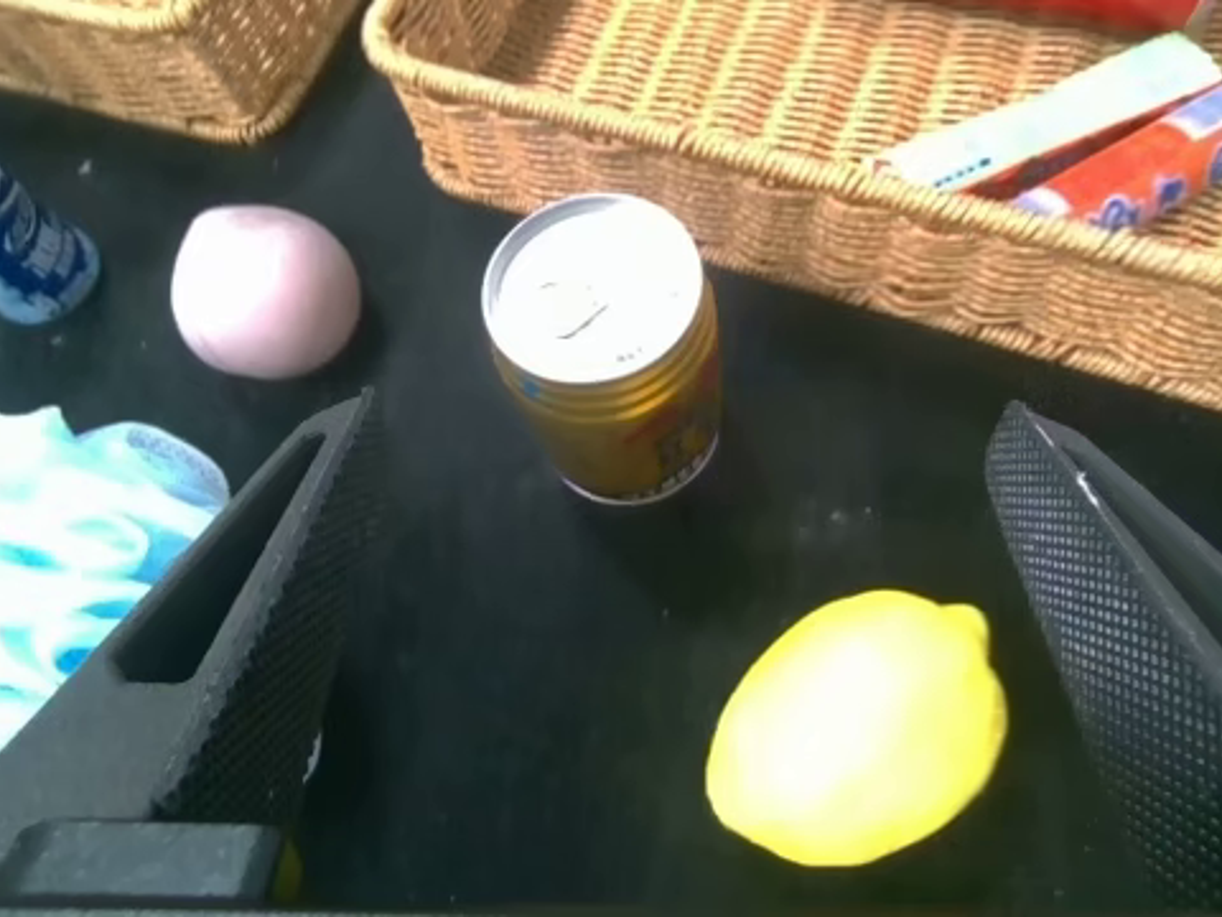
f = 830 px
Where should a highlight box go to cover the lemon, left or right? right
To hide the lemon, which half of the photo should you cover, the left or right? right
